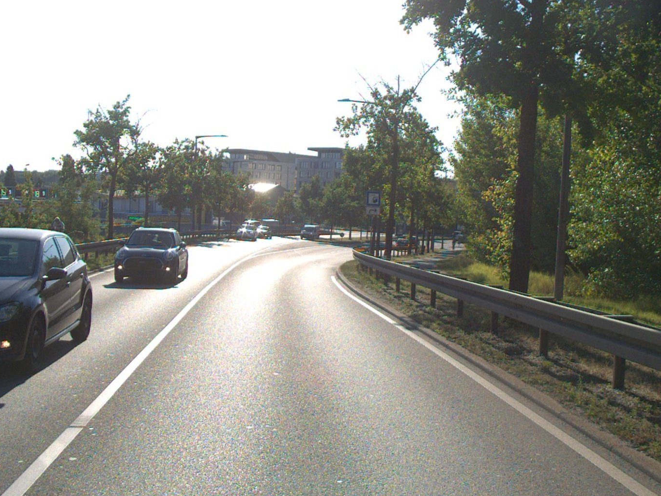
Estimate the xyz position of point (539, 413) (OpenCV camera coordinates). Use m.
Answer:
(1.77, 1.34, 6.75)

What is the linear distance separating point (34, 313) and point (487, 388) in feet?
16.2

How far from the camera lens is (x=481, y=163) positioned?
33882 mm

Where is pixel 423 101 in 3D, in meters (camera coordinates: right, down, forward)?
(2.87, -4.32, 24.17)

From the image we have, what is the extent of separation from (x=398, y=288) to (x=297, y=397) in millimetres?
12460

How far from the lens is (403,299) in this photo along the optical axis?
17.0m

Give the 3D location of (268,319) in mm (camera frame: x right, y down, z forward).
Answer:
(-1065, 1165, 13390)

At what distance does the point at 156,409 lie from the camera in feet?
21.9

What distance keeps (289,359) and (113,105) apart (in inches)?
1136

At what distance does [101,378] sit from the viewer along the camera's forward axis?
793 centimetres

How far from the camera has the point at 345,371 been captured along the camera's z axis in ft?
28.2

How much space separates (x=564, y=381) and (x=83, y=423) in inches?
180

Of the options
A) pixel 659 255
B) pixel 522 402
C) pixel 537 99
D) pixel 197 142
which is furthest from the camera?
pixel 197 142

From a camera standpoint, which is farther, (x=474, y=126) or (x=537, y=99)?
(x=474, y=126)

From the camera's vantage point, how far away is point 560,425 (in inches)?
252

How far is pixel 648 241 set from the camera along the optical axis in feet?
61.5

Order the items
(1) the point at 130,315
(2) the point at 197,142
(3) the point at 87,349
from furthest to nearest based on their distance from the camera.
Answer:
(2) the point at 197,142 → (1) the point at 130,315 → (3) the point at 87,349

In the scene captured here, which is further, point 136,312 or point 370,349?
point 136,312

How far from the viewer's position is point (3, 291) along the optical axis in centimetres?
851

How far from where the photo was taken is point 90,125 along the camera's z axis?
3355cm

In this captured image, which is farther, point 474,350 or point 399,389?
point 474,350

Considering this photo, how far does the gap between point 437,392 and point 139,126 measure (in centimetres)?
3190

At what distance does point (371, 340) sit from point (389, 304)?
473 cm
